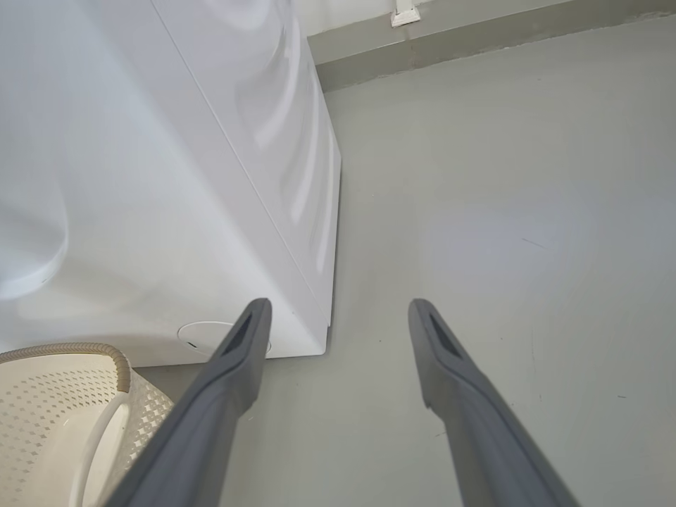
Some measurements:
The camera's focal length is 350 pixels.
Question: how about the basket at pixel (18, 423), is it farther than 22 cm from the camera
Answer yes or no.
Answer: yes

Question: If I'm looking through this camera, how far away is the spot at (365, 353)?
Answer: Close to 43 cm.

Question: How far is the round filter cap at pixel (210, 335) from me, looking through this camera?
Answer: About 39 cm from the camera.

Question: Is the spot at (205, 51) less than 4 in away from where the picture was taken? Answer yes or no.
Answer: no

